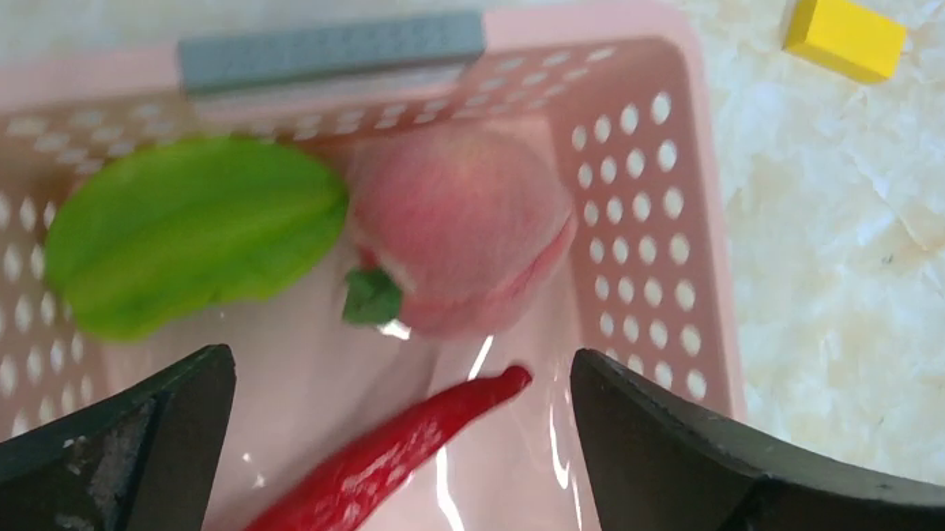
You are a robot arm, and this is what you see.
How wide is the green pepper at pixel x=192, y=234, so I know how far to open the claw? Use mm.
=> 52
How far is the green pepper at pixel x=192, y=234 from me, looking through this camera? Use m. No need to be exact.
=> 0.18
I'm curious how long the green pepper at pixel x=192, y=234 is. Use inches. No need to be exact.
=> 4
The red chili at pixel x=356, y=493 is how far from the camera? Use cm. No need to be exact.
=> 22
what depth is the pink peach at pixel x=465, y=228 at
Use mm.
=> 173
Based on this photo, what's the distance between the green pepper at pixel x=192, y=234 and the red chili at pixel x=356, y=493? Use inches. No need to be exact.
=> 4
